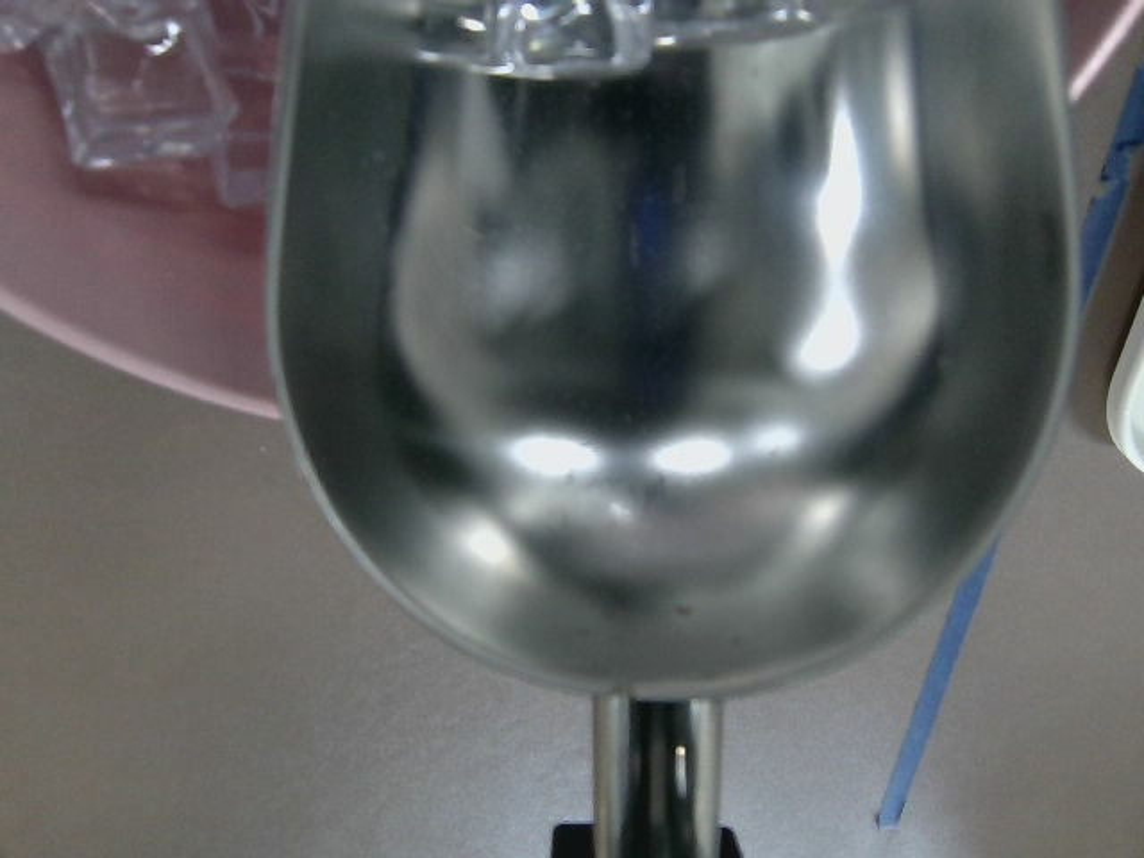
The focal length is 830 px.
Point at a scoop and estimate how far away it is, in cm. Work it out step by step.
Position in the image: (672, 356)
Opposite edges: (290, 429), (1048, 429)
Size in pixels = 1048 - 290 = 758 px
Actual size: about 9.6 cm
Distance from the camera = focal length * actual size / size in pixels = 830 * 9.6 / 758 = 10.5 cm
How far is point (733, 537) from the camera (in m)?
0.115
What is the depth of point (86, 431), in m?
0.223
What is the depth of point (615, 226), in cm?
11.5
